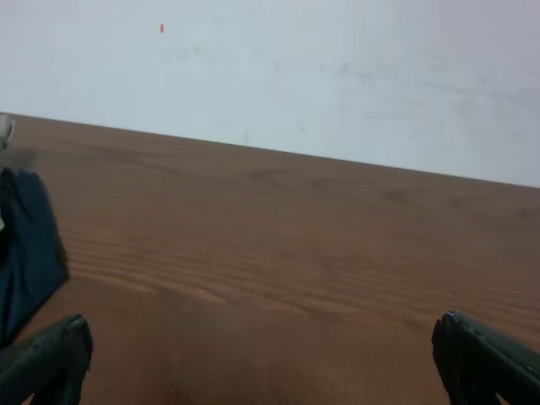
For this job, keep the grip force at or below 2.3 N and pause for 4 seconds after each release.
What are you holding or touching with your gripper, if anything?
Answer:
My gripper is open and doesn't appear to be holding or touching anything.
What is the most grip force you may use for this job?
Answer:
The most grip force I may use is 2.3 N.
Which of these two is further from the camera: the spot at pixel <503, 57>, the spot at pixel <459, 296>?
Answer:
the spot at pixel <503, 57>
What's nearer the camera in this picture, the spot at pixel <320, 205> or the spot at pixel <363, 180>?
Answer:
the spot at pixel <320, 205>
For this image, determine the depth of the pale wall at pixel <352, 78>. (Unit: centimetres) Roughly is fine.
Answer:
approximately 55 centimetres
Is it the spot at pixel <215, 311> or the spot at pixel <221, 142> that's closer to the camera?
Answer:
the spot at pixel <215, 311>
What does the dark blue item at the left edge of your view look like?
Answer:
It looks like a piece of cloth.
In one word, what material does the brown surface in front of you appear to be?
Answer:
Wood
